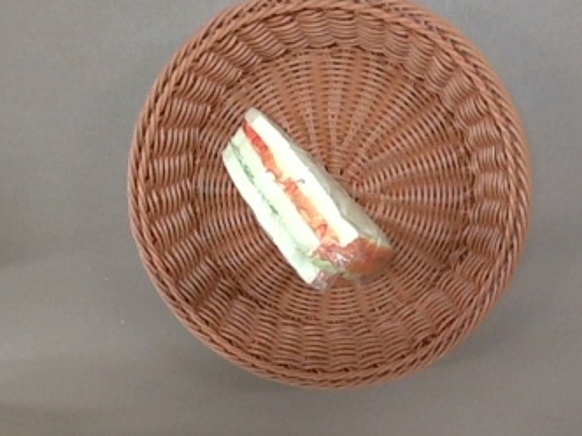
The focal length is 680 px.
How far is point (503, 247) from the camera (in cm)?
50.0
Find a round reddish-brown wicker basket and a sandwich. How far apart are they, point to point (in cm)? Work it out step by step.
Round reddish-brown wicker basket: at (451, 289), depth ~ 53.7 cm
Sandwich: at (304, 200), depth ~ 45.0 cm
Gap across the image ~ 12.3 cm
Depth gap = 53.7 - 45.0 = 8.7 cm
Distance = sqrt(gap across the image**2 + depth gap**2) = sqrt(12.3**2 + 8.7**2) = 15.1 cm
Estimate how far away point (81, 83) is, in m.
0.53
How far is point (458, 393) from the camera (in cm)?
59.3
